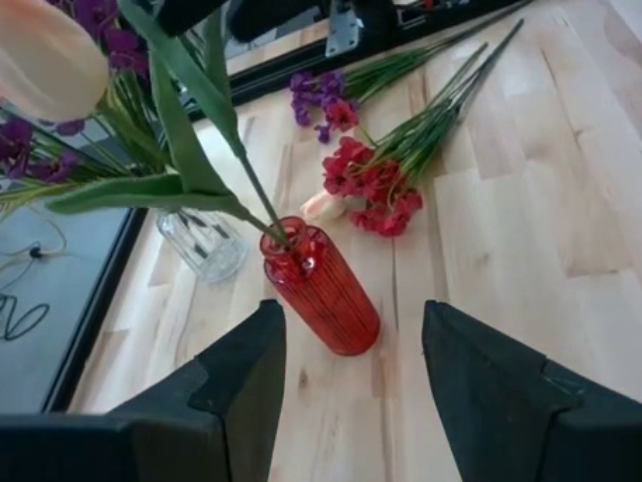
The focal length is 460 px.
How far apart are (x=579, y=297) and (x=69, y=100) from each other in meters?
0.34

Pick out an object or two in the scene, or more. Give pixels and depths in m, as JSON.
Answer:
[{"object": "red vase", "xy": [321, 287], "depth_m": 0.314}]

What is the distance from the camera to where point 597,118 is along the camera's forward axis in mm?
422

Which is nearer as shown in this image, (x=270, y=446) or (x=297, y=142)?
(x=270, y=446)

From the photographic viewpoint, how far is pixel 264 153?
617mm

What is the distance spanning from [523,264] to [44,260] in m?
2.66

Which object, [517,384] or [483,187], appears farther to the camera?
[483,187]

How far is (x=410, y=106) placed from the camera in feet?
1.80

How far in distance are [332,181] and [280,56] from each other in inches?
16.08

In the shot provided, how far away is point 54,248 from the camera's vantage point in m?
2.47

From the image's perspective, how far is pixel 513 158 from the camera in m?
0.43

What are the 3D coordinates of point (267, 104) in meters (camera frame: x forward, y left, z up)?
(0.699, 0.082, 0.210)

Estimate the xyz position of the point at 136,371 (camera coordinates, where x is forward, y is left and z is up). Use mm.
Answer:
(469, 191, -136)

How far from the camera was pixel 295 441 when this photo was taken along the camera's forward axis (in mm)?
352

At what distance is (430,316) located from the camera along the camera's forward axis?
103mm

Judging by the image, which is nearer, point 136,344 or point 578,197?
point 578,197

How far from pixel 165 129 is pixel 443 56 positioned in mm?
491

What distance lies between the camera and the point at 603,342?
1.004 ft
